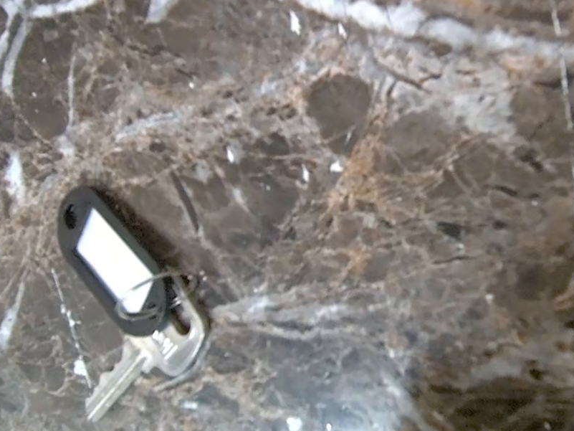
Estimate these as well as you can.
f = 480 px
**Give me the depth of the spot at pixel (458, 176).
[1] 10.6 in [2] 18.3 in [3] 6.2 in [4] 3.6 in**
[4] 3.6 in

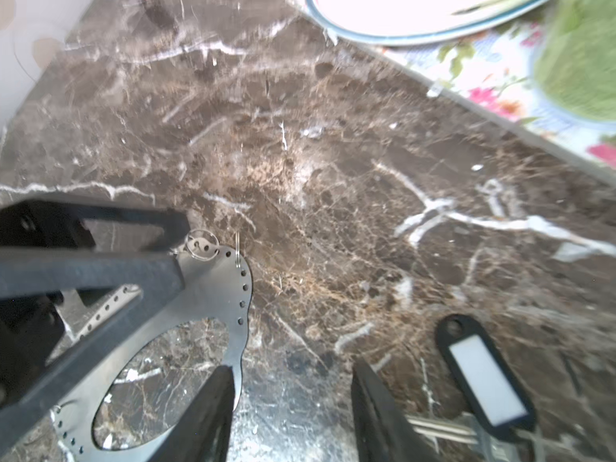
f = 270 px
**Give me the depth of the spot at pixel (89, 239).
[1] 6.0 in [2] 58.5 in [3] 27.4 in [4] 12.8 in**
[1] 6.0 in

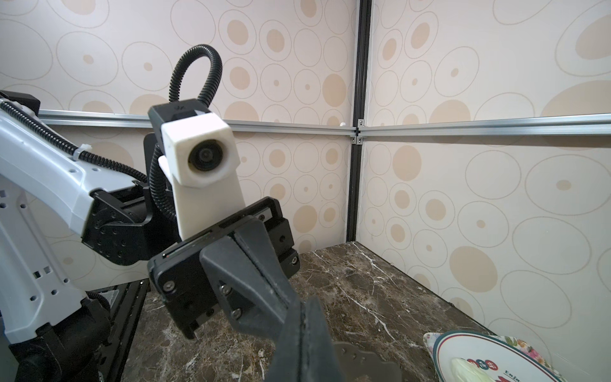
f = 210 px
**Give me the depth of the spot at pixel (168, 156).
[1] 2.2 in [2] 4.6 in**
[2] 4.6 in

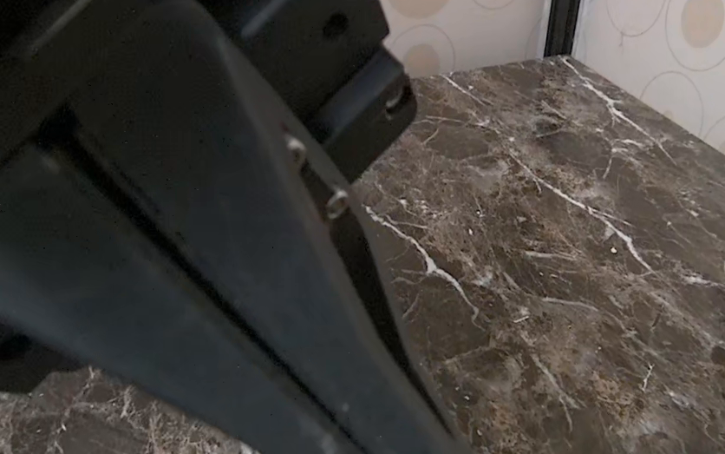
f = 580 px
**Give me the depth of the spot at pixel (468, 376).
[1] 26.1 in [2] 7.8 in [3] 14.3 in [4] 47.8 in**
[3] 14.3 in

